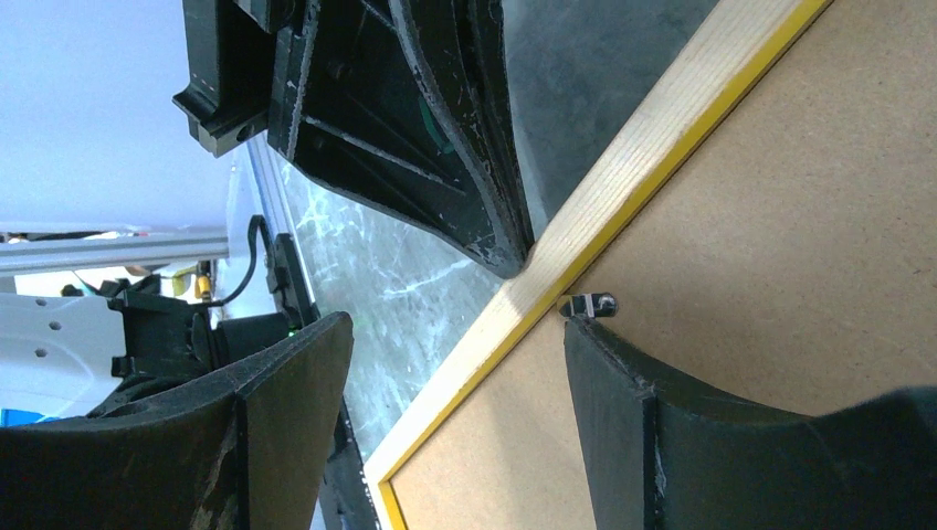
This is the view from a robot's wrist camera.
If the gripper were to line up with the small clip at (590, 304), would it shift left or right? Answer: Right
